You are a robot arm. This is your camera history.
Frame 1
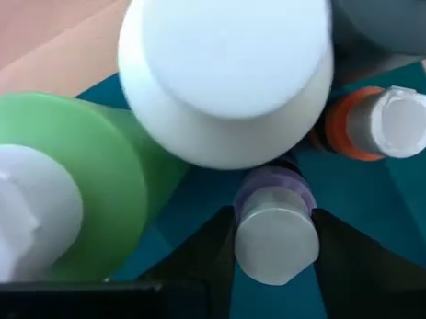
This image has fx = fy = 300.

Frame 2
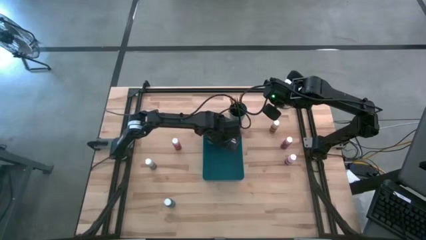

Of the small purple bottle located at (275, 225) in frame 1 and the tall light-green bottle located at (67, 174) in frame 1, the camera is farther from the small purple bottle.
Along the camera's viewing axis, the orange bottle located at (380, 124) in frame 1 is 11.1 centimetres out.
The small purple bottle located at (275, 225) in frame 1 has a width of 2.3 centimetres.
